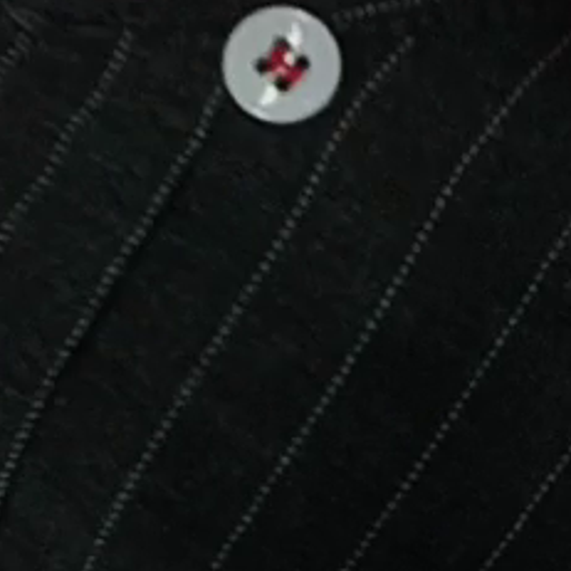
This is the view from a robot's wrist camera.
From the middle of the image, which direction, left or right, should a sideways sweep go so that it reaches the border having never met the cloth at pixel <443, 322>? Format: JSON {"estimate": "left"}
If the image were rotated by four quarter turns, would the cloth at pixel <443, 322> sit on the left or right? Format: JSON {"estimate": "right"}
